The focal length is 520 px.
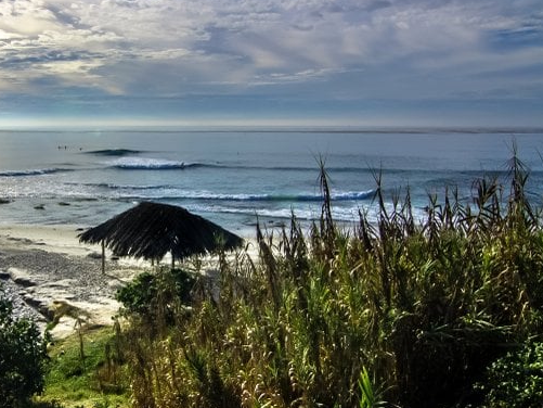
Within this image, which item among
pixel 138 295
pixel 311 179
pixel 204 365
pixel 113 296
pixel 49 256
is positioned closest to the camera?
pixel 204 365

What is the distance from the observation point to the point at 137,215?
37.0 feet

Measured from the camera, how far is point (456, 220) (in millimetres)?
4616

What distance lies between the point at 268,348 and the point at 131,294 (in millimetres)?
5499

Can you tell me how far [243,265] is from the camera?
549 cm

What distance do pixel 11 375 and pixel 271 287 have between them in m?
2.60

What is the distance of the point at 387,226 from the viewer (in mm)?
4441

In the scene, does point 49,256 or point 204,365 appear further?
point 49,256

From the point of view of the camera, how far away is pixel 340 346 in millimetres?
3294

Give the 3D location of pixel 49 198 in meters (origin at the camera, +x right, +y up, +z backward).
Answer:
(-13.67, 0.36, -31.41)

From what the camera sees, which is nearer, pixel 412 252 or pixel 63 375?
pixel 412 252

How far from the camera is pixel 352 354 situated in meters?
3.28

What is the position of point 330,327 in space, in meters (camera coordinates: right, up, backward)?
(0.38, -0.79, -3.34)

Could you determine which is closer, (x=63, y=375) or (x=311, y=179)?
(x=63, y=375)

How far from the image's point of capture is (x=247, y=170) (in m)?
49.1

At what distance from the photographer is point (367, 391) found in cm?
273

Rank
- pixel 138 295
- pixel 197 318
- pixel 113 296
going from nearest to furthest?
pixel 197 318 < pixel 138 295 < pixel 113 296

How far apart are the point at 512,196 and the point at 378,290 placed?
1.79 meters

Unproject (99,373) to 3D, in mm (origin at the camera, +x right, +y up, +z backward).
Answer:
(-2252, -2217, -6657)

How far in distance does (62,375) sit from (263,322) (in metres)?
4.43

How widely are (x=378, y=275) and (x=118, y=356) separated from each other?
4623mm

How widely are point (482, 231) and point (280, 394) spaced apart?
2258 mm

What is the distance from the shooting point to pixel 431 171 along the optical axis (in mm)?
44391
